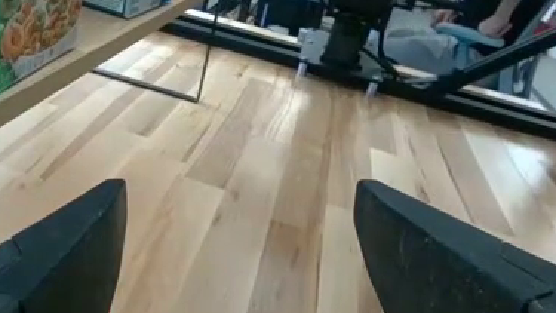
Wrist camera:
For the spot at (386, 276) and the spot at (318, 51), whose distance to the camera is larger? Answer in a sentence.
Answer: Between the spot at (386, 276) and the spot at (318, 51), the one lying at greater depth is the spot at (318, 51).
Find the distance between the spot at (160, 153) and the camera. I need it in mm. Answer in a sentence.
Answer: The distance between the lens and the spot at (160, 153) is 444 mm.
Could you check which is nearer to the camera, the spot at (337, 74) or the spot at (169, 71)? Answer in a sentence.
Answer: Weighing the spot at (337, 74) against the spot at (169, 71) for camera distance, the nearer is the spot at (169, 71).
